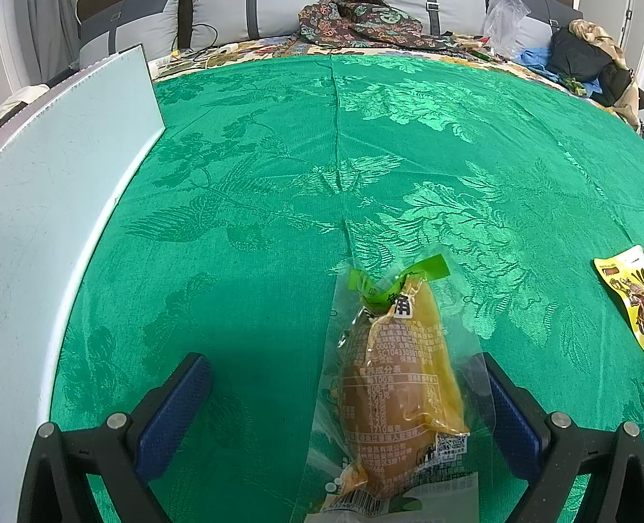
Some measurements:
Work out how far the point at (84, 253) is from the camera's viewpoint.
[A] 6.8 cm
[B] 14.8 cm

B

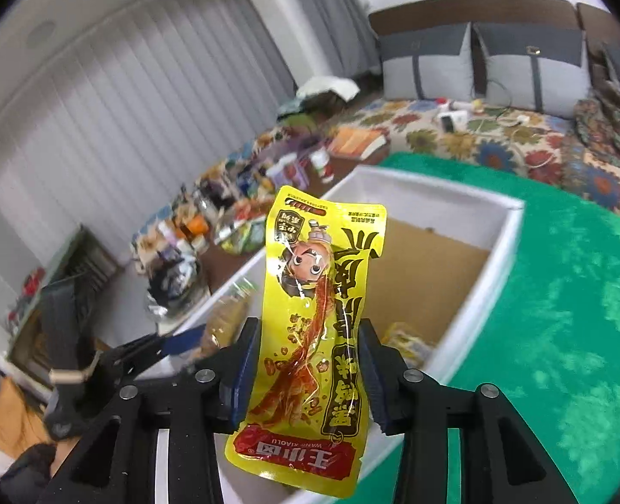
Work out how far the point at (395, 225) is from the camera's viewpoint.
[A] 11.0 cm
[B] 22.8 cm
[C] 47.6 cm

C

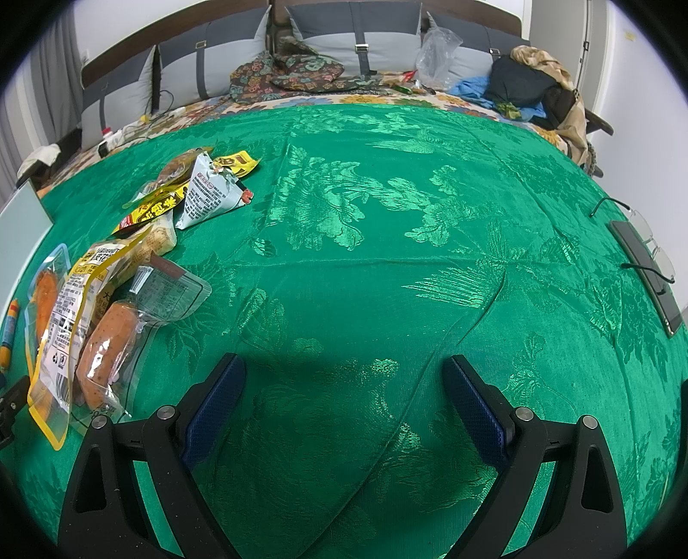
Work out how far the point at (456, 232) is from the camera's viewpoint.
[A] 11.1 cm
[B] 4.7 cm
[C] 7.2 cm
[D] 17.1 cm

D

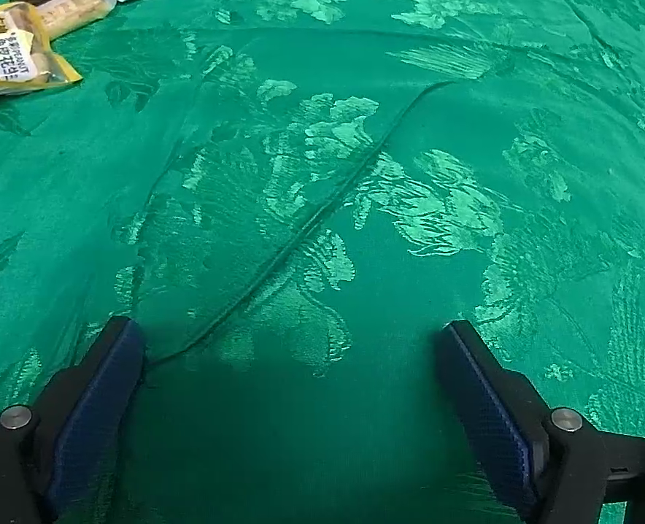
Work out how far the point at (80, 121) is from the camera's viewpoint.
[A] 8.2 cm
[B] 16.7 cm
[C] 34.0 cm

B

